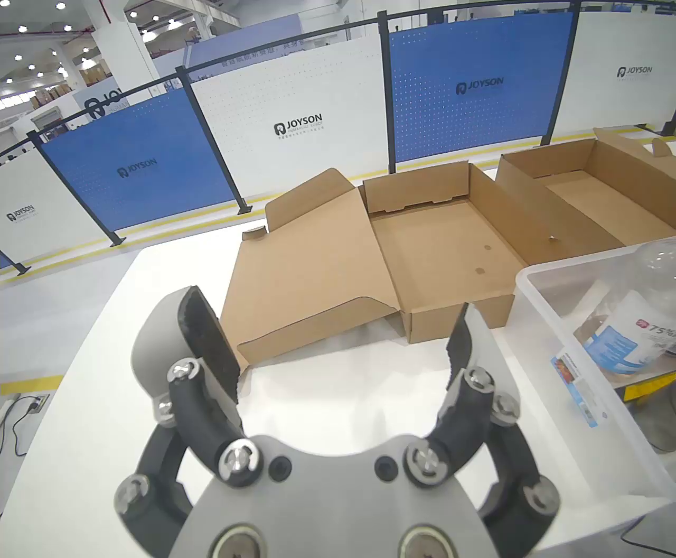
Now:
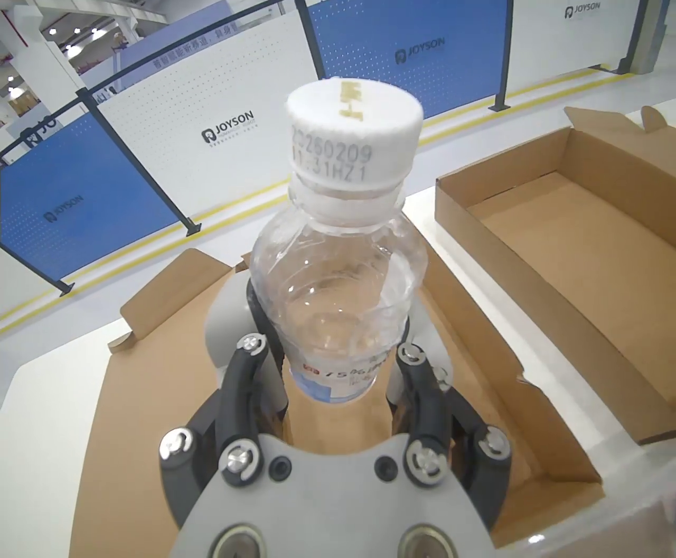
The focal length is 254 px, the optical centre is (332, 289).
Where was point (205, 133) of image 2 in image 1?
[277, 126]
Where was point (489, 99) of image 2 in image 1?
[537, 139]
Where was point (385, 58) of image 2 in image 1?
[447, 88]
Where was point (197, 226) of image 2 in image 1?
[249, 207]
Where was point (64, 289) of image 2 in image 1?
[115, 241]
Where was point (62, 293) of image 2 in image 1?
[113, 244]
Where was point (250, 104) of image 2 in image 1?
[320, 108]
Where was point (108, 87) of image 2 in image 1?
[203, 71]
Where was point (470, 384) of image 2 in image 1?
[515, 264]
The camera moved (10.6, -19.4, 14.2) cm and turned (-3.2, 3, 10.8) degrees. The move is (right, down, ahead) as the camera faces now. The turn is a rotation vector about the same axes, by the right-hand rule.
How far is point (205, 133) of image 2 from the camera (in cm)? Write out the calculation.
In image 1: (277, 126)
Lens distortion: small
With the camera's turn undone = (277, 126) rotated by (3.2, -3, -10.8) degrees = (228, 118)
Shift in x = 228 - 205 = 23 px
Pixels from centre = 228 - 332 = -104 px
Depth = (focal length × move right - pixels from centre × move ahead) / shift = (254 × 10.6 - (-104) × 14.2) / 23 = (2692.4 - (-1476.8)) / 23 = 4169.2 / 23 = 181.3 cm
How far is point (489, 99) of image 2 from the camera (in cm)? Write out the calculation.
In image 1: (537, 139)
Lens distortion: too large to triangulate
Depth by eye ≈ 207.2 cm
